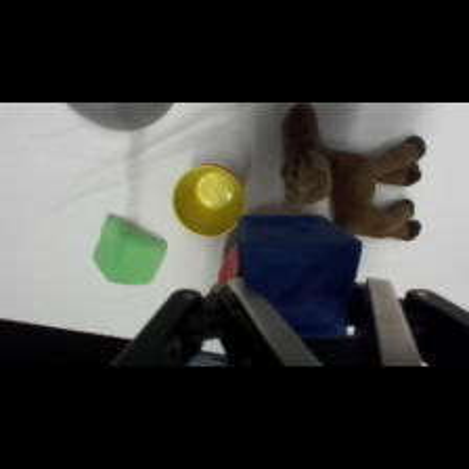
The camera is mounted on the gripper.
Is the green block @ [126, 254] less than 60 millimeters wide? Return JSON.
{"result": false}

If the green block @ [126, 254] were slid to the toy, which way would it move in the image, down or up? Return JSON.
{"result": "up"}

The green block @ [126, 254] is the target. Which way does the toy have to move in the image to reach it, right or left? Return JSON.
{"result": "left"}

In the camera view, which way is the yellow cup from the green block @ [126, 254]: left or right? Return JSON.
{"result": "right"}

